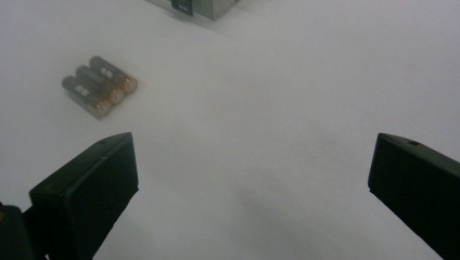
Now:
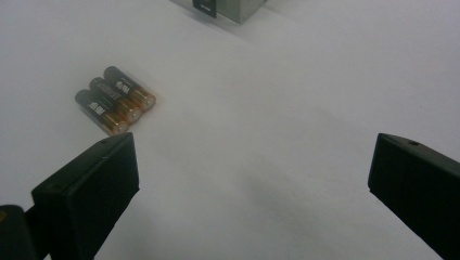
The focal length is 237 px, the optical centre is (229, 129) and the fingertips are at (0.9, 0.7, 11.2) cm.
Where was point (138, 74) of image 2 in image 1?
[121, 63]
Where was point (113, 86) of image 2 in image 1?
[98, 72]
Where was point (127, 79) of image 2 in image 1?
[111, 66]
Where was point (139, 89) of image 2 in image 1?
[122, 74]
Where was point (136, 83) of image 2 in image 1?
[119, 69]
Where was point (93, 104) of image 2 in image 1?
[79, 87]
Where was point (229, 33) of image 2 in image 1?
[205, 28]
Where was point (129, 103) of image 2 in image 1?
[113, 86]
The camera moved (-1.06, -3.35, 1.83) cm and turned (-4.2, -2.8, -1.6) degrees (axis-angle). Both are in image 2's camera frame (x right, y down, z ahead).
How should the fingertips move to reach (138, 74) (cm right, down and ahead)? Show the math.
Same point in image 1: (121, 63)
Lens distortion: small
With the camera's turn undone = (121, 63) rotated by (4.2, 2.8, 1.6) degrees = (134, 43)
Disparity in y = 43 - 74 = -31 px
Pixels from centre = 43 - 129 = -86 px
Depth = (focal length * move down - pixels from centre * move ahead) / disparity = (237 * (-3.35) - (-86) * 1.83) / (-31) = (-793.95 - (-157.38)) / (-31) = -636.57 / (-31) = 20.5 cm
Right of the camera = (x - centre x) * depth / focal length = (138 - 229) * 20.5 / 237 = -7.9 cm
Down from the camera = (y - centre y) * depth / focal length = (74 - 129) * 20.5 / 237 = -4.8 cm
From the fingertips = (right, down, depth) - fingertips = (-7.9, -4.8, 20.5) - (0.9, 0.7, 11.2) = (-8.8, -5.5, 9.3) cm
If I closed now, would that point be between the fingertips? no
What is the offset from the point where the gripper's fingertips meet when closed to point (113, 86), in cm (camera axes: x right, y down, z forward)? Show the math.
Same point in image 1: (98, 72)
Lens distortion: small
With the camera's turn undone = (98, 72) rotated by (4.2, 2.8, 1.6) degrees = (112, 51)
Disparity in y = 51 - 86 = -35 px
Pixels from centre = 51 - 129 = -78 px
Depth = (focal length * move down - pixels from centre * move ahead) / disparity = (237 * (-3.35) - (-78) * 1.83) / (-35) = (-793.95 - (-142.74)) / (-35) = -651.21 / (-35) = 18.6 cm
Right of the camera ≈ -9.2 cm
Down from the camera ≈ -3.5 cm
From the fingertips = (right, down, depth) - fingertips = (-9.2, -3.5, 18.6) - (0.9, 0.7, 11.2) = (-10.1, -4.2, 7.4) cm
If I closed now, would that point be between the fingertips? no
